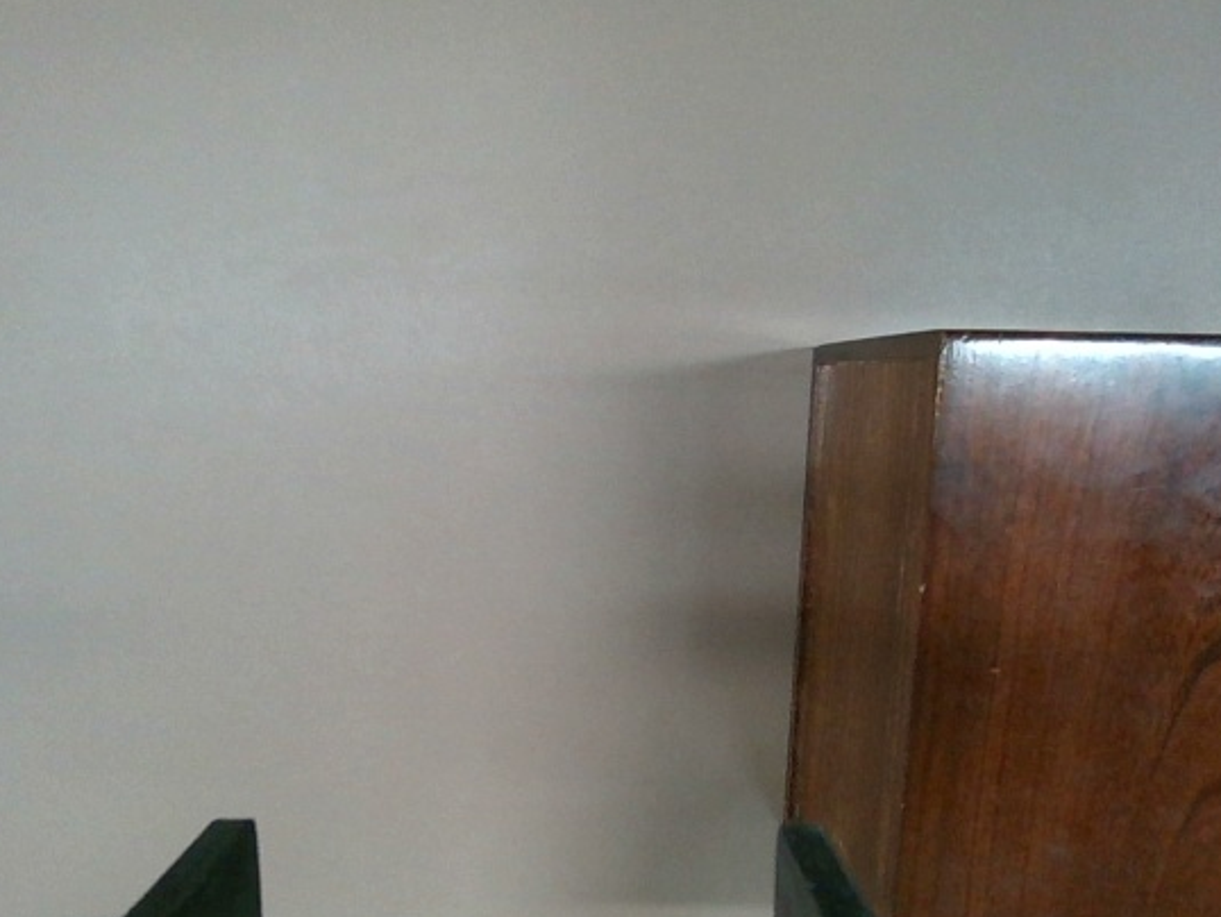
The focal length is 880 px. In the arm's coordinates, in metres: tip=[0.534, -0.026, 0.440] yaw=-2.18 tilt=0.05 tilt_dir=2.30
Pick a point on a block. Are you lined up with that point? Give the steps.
Block: at (1042, 709)
Where the gripper would land: (566, 536)
Error right in the picture ≈ 0.224 m
Error up in the picture ≈ -0.054 m
Picture right, in the arm's axes = (cos(yaw), sin(yaw)) = (cos(-2.18), sin(-2.18)) = (-0.572, -0.820)
Picture up, in the arm's axes = (-sin(yaw), cos(yaw)) = (0.820, -0.572)
Move = error right × picture right + error up × picture up = 0.224 × (-0.572, -0.820) + (-0.054) × (0.820, -0.572) = (-0.172, -0.153) m
New position = tip + move = (0.534, -0.026) + (-0.172, -0.153) = (0.362, -0.179) m
Distance to move = √((-0.172)² + (-0.153)²) = 0.230 m
Lined up (within 0.02 m)? 0.230 ≥ 0.02, so no
